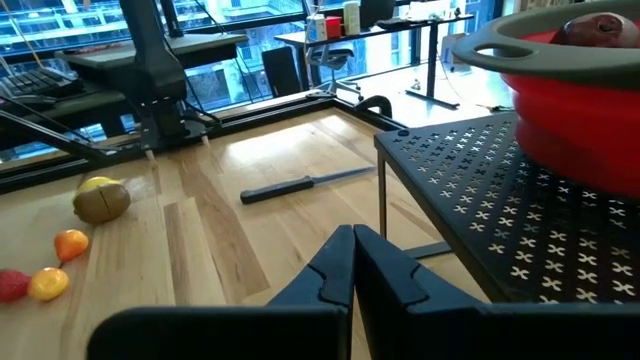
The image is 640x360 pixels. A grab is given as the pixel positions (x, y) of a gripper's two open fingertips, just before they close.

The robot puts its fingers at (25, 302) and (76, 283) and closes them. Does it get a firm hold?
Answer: Yes

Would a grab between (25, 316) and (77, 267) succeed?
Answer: Yes

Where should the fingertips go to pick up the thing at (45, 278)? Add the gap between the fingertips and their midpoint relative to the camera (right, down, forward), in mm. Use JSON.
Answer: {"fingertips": [[20, 308], [80, 273]], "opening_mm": 54, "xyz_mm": [-286, 115, 334]}

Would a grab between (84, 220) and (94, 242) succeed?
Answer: No

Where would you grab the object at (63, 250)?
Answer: [[51, 260], [93, 238]]

